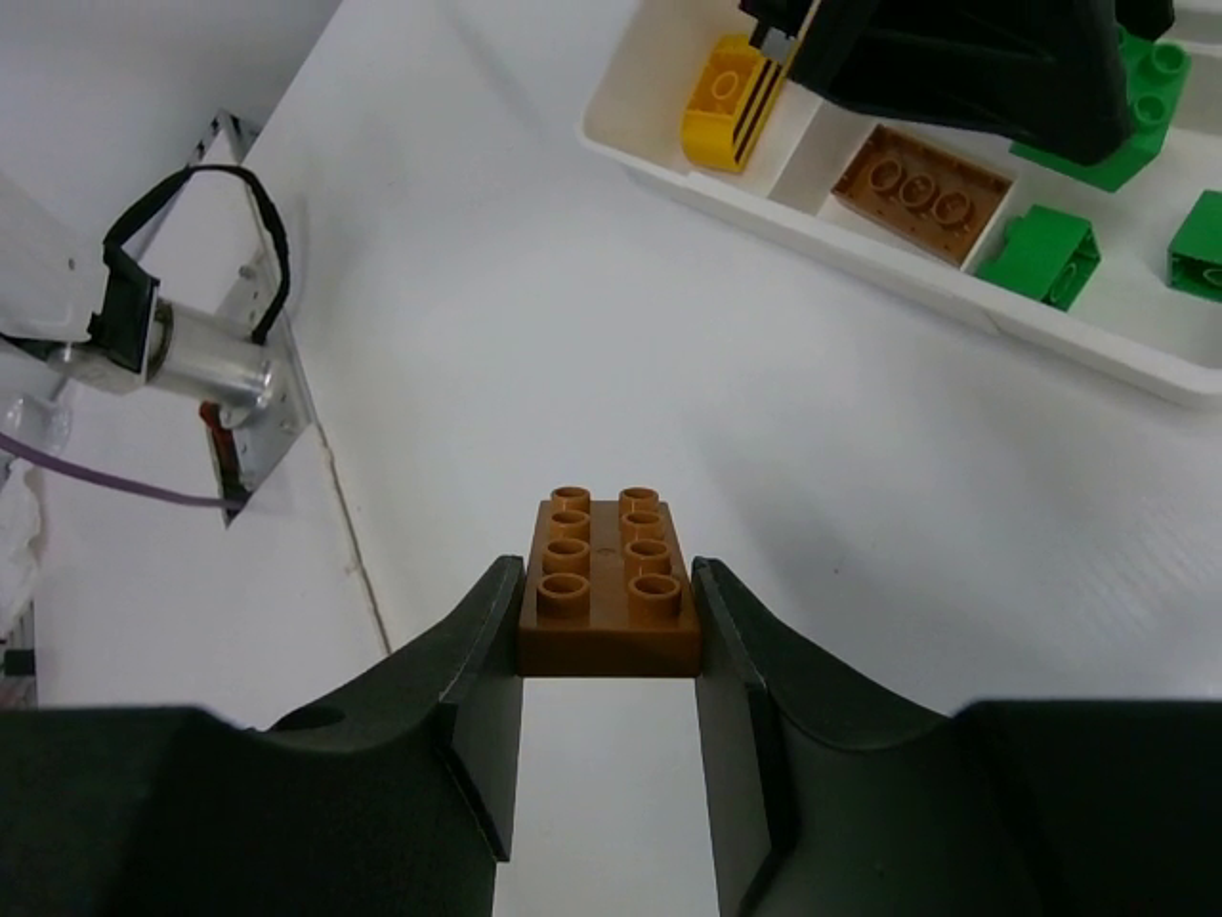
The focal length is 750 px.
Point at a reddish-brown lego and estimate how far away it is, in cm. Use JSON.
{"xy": [909, 186], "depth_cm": 29.1}
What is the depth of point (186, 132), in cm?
76.6
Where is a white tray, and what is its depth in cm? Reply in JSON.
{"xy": [804, 144], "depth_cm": 29.7}
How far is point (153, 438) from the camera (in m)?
0.700
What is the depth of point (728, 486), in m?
0.328
